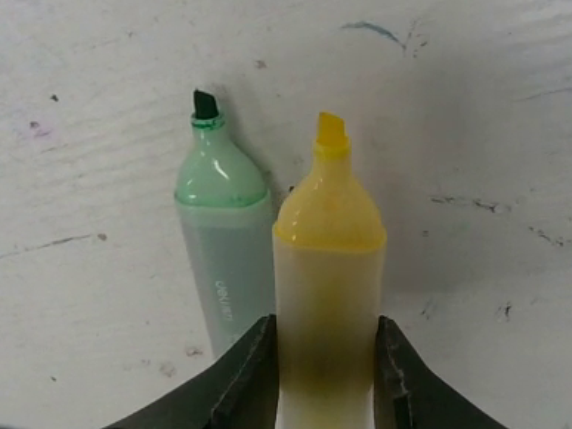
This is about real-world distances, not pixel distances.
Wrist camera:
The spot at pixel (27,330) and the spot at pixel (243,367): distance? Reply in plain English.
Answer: Approximately 12.5 centimeters.
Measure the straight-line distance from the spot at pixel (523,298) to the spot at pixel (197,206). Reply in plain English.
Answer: Around 8.8 centimeters.
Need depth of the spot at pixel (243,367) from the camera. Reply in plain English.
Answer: Close to 10.8 centimeters.
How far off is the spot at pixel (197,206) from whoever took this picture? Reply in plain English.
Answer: Around 14.1 centimeters.
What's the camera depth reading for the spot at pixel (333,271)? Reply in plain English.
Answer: Looks like 11.9 centimeters.
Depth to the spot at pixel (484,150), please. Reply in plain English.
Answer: That's 13.0 centimeters.
